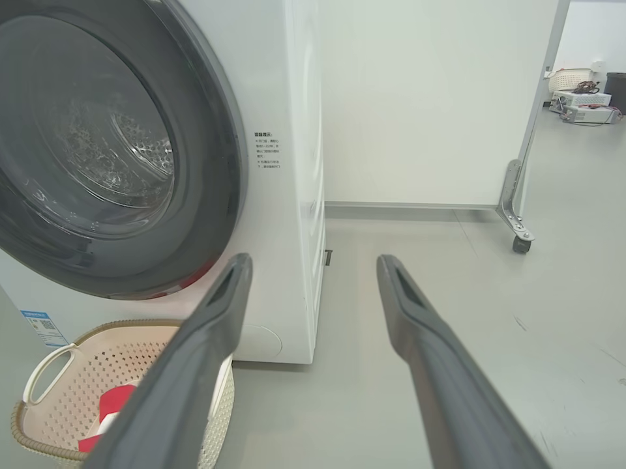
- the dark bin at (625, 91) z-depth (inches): 92.8
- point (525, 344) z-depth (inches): 25.5
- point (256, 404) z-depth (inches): 21.5
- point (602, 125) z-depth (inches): 83.8
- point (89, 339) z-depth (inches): 19.9
